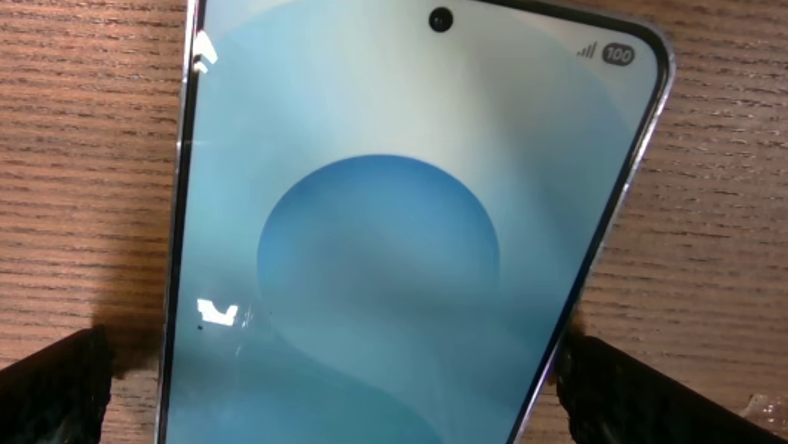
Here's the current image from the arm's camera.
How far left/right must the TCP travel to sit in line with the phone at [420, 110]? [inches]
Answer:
Maybe 0.5 inches right.
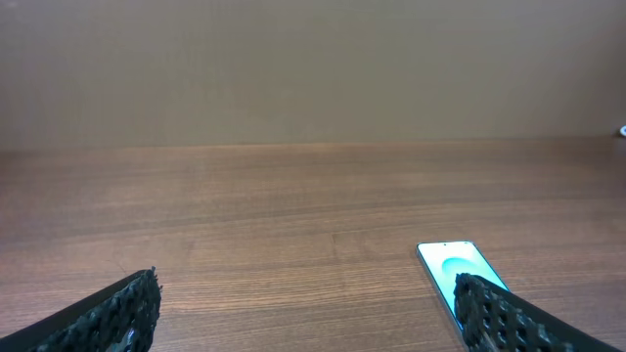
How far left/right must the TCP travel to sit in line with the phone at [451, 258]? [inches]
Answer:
Maybe 5.9 inches right.
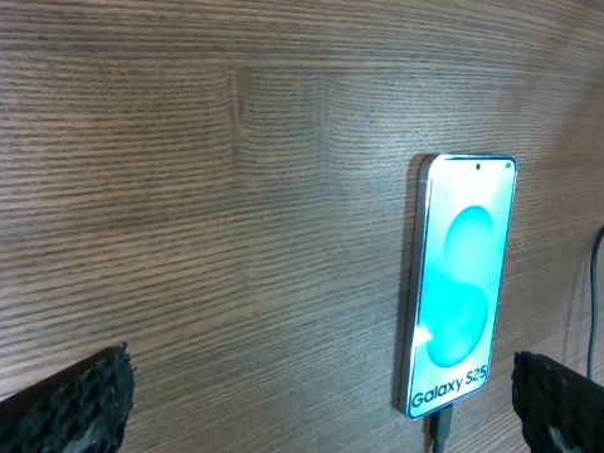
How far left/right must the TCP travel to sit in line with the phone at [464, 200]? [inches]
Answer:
Maybe 2.7 inches right.
